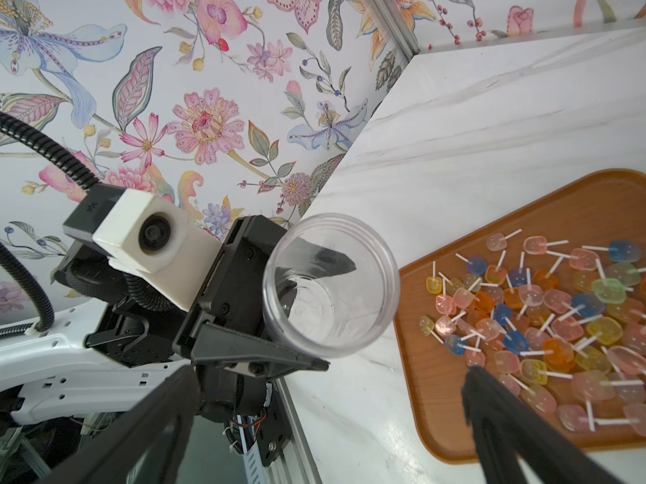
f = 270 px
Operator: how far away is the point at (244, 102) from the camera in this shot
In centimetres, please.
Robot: About 61.3cm.
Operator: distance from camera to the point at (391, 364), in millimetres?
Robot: About 380mm.
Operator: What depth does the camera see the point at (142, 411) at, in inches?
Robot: About 3.0in.
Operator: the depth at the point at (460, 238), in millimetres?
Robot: About 371mm.
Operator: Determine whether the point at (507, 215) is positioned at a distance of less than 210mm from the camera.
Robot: No.
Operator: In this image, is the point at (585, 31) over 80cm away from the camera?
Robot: No.
